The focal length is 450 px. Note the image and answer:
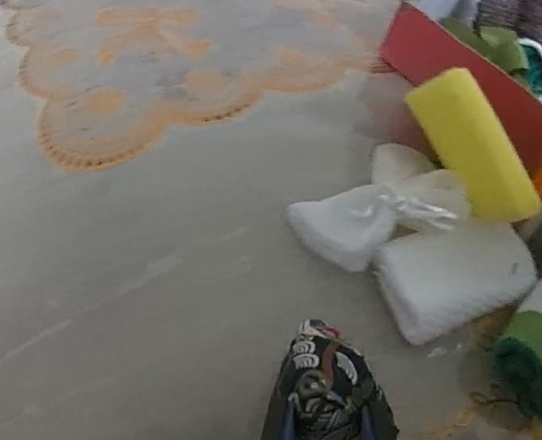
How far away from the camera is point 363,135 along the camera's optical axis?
0.790 ft

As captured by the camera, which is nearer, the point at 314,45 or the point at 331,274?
the point at 331,274

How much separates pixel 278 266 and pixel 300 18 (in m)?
0.195

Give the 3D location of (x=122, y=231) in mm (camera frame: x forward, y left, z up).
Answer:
(188, 65, -3)

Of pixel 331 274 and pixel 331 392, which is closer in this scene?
pixel 331 392

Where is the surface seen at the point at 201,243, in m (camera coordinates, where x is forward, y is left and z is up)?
(0.191, 0.030, -0.010)

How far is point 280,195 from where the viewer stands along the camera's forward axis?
0.690 ft

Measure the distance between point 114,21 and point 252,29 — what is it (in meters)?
0.092

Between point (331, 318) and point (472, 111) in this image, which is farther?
point (331, 318)

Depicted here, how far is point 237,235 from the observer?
0.641ft

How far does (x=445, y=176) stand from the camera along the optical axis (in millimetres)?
176

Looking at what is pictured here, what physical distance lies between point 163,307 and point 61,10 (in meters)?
0.238

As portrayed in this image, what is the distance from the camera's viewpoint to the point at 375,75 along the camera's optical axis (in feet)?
0.893

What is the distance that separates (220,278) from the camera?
184 millimetres

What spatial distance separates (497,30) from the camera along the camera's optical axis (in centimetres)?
25.9

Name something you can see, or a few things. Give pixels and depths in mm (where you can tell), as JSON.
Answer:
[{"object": "round lace-covered counter", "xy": [85, 165]}, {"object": "small dark patterned fabric pouch", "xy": [331, 399], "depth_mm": 112}]

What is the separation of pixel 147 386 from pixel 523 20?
33.5 centimetres

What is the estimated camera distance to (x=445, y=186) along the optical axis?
0.568ft
